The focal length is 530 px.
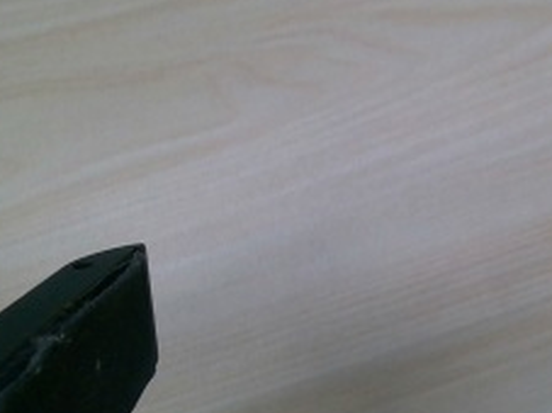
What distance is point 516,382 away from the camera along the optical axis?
14.3cm

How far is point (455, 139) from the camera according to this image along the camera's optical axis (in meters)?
0.176

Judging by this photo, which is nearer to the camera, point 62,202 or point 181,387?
point 181,387

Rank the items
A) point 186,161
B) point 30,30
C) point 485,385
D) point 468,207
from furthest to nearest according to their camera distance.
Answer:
point 30,30 → point 186,161 → point 468,207 → point 485,385

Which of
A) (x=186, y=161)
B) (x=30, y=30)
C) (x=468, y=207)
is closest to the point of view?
(x=468, y=207)

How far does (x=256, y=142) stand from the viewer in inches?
7.36

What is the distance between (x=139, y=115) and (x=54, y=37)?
0.050 metres

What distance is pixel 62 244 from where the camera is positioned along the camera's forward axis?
0.600ft

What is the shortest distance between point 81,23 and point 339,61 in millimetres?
100

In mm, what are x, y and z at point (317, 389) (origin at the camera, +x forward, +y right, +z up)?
(152, 12, -54)

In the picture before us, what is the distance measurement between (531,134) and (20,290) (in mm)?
175

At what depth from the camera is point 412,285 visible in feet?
0.522

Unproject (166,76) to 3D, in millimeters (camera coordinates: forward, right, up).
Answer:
(203, -38, 47)

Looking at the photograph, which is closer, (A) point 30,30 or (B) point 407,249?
(B) point 407,249

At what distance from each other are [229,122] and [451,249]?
0.289 feet

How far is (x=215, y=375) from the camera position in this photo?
15.8 cm

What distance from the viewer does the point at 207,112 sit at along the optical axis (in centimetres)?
19.4

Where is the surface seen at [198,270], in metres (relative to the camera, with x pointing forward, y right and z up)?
(0.172, -0.024, -0.020)

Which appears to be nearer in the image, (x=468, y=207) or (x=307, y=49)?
(x=468, y=207)

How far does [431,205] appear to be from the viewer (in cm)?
16.8

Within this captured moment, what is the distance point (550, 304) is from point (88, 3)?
202 mm

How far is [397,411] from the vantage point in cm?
14.5

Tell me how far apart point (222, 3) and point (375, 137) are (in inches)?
3.26
